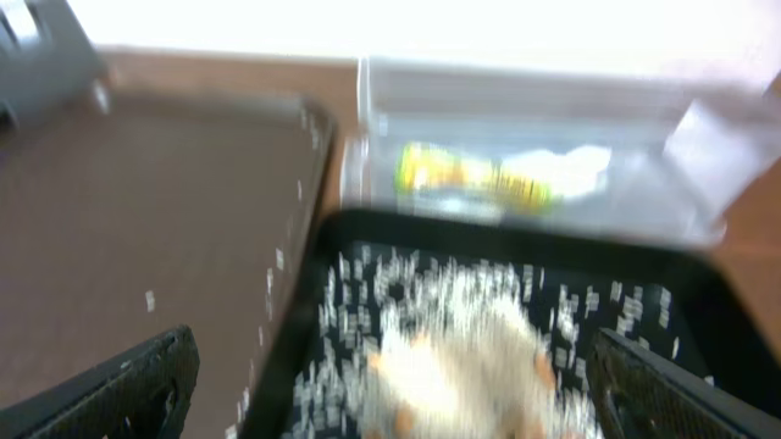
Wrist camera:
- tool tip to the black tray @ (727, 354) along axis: 4.3 inches.
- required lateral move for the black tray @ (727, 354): Right.
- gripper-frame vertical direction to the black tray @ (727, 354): Down.
